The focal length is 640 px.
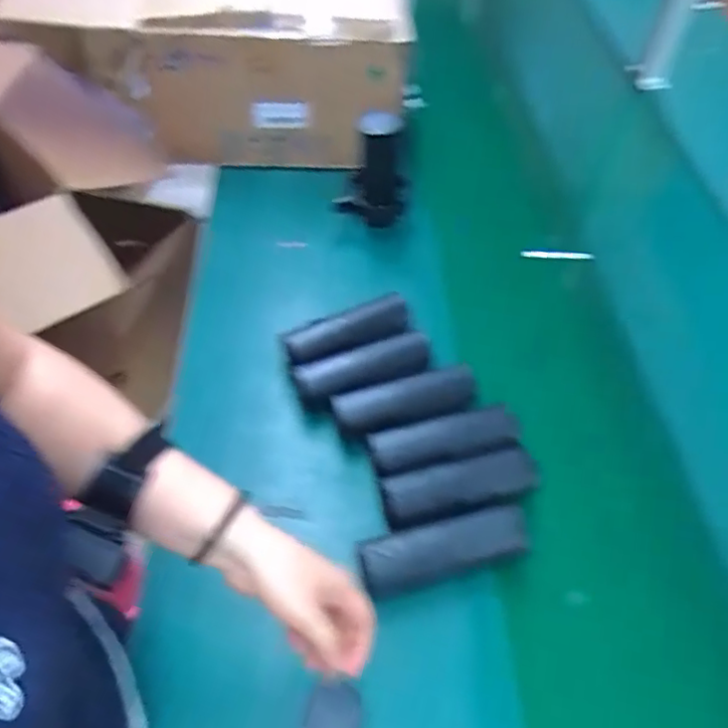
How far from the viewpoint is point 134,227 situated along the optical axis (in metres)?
1.631

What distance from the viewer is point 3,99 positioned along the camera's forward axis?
1229 mm

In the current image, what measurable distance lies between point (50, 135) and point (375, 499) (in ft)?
3.249

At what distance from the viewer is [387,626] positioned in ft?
2.024

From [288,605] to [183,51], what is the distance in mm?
806

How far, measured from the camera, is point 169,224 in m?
1.601

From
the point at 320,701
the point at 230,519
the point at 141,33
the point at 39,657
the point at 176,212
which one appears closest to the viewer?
the point at 39,657

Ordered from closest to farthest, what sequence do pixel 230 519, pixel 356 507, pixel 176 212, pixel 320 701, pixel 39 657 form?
pixel 39 657 → pixel 230 519 → pixel 320 701 → pixel 356 507 → pixel 176 212

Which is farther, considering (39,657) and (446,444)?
(446,444)

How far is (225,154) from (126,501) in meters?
0.787

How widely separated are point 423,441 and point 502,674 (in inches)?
9.83

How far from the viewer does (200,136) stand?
42.49 inches

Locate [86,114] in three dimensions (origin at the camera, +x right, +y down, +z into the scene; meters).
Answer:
(-0.525, -0.471, 1.200)

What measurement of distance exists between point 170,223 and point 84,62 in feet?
1.573

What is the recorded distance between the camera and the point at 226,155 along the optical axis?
107.6cm

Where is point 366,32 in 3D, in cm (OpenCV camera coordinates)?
(0.4, -47.5, 91.0)

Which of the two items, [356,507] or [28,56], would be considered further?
[28,56]

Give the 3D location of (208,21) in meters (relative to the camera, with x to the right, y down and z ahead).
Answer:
(-0.222, -0.488, 0.904)

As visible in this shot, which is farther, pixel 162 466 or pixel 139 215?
pixel 139 215

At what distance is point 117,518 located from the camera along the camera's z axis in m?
0.439

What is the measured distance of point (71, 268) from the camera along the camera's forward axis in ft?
2.841

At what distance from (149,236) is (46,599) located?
4.893 ft

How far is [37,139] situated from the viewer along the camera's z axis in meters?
1.191
